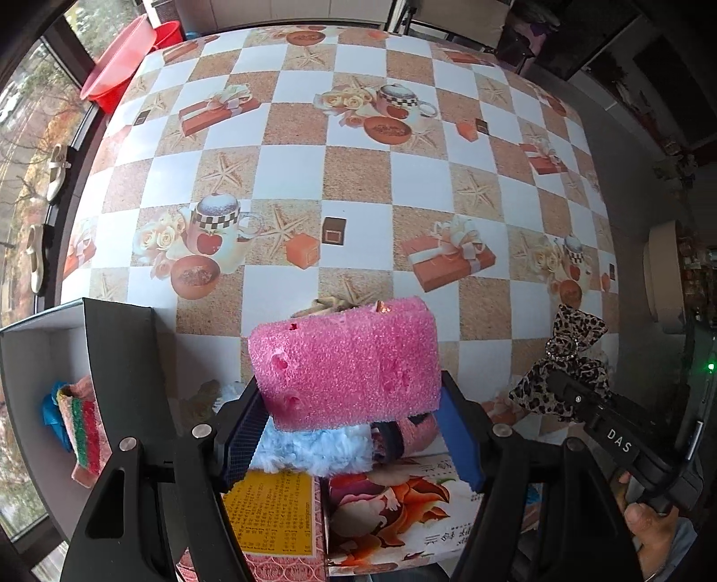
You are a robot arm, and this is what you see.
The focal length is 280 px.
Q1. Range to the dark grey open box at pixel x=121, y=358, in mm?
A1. 155

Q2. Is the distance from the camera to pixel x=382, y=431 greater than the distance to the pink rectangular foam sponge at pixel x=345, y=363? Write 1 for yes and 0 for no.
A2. 1

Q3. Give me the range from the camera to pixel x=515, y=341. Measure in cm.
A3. 28

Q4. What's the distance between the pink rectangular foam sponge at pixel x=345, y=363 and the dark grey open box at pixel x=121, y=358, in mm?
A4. 186

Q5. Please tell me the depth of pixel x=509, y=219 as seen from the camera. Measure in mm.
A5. 291

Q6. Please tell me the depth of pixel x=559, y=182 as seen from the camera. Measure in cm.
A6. 31

